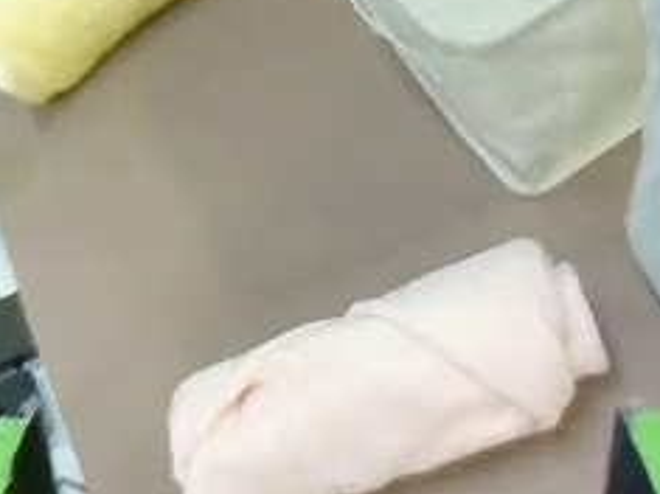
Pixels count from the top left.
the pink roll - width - 0.083 metres.
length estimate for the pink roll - 0.211 metres.
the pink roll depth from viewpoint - 0.445 metres.
